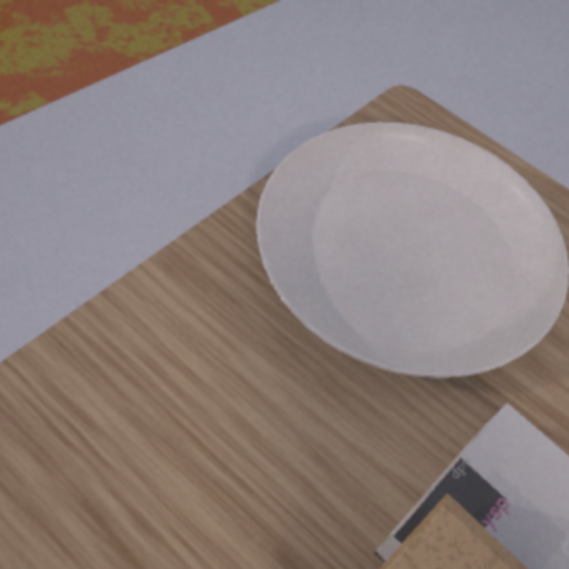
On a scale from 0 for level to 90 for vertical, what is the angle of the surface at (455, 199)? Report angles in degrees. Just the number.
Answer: 1
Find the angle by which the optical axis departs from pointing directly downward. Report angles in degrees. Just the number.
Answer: 34
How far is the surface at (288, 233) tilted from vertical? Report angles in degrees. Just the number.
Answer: 64
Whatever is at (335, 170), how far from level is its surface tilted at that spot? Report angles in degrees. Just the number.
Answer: 27
